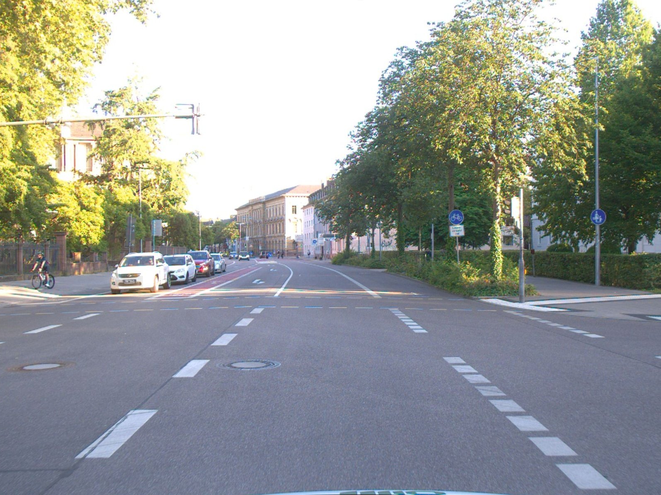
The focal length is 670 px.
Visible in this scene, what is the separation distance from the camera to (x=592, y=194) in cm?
3111

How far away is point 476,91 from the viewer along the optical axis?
61.9ft

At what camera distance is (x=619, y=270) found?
25.1 meters

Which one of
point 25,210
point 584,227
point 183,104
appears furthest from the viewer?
point 25,210

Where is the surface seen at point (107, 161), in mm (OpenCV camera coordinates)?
(-25413, -9314, 77226)

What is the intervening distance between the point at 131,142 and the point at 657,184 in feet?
184

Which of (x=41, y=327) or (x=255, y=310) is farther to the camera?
(x=255, y=310)

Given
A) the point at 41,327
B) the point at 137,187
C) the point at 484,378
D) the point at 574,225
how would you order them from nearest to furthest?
the point at 484,378
the point at 41,327
the point at 574,225
the point at 137,187

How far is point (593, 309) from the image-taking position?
1768 centimetres

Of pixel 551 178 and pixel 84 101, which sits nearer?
pixel 551 178

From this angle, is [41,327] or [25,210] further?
[25,210]

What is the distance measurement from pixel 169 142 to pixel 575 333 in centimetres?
6943

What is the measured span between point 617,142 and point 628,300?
9782 mm

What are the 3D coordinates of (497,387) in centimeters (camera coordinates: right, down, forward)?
(185, 149, 736)

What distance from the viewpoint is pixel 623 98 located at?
2606 centimetres

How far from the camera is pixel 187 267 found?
35.1 meters

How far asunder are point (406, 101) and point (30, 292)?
62.1ft

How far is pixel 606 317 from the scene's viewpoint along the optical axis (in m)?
16.1

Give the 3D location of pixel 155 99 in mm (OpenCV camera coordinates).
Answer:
(-19013, -15404, 73314)

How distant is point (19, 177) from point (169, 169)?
34.7 metres

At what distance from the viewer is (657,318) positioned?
15774mm

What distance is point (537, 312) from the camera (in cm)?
1737

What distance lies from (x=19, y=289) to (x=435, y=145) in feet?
68.0
